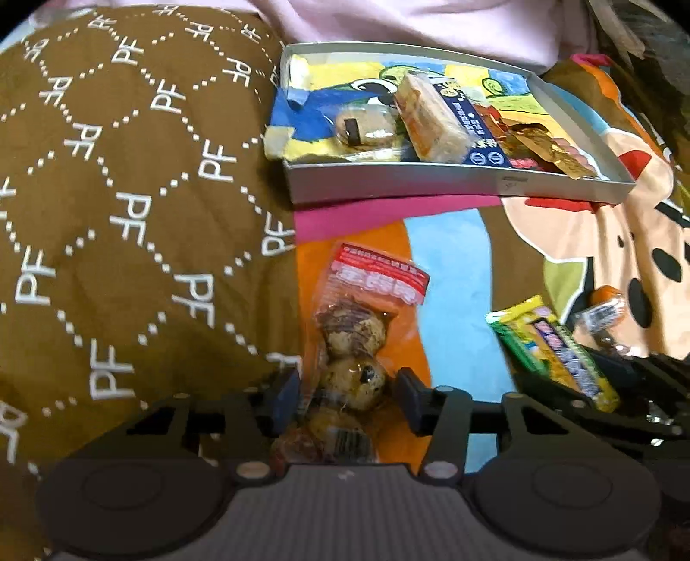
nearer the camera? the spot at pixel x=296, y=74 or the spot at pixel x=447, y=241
The spot at pixel x=447, y=241.
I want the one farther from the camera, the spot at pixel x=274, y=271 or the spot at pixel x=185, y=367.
The spot at pixel x=274, y=271.
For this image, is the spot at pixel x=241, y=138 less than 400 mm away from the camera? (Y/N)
Y.
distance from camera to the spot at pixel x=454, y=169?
193 mm.
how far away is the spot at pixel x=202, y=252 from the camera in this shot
179 mm.
